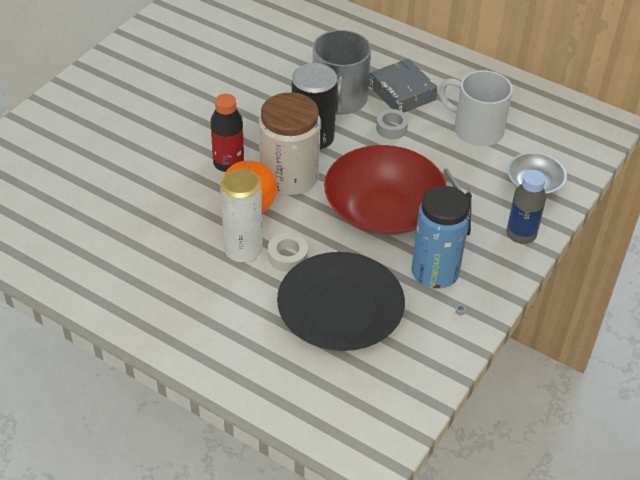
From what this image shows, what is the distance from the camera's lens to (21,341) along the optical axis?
7.999 feet

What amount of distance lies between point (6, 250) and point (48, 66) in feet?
3.665

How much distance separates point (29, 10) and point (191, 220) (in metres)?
1.099

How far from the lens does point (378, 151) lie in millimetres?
1612

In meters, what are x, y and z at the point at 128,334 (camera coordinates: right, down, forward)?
(-0.248, 0.122, 1.422)

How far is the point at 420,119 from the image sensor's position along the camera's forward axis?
67.74 inches

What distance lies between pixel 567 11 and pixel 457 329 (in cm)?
69.0

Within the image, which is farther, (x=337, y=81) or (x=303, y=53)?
(x=303, y=53)

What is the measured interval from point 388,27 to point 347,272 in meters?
0.568

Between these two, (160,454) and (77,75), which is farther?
(160,454)

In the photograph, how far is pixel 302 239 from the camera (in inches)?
59.70

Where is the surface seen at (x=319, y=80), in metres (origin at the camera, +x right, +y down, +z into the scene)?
(-0.001, -0.230, 1.588)

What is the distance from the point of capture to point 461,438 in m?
2.296

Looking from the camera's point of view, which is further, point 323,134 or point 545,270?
point 323,134

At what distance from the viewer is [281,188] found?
1.585m

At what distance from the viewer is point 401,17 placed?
206.2cm

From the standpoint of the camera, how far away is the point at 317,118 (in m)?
1.530
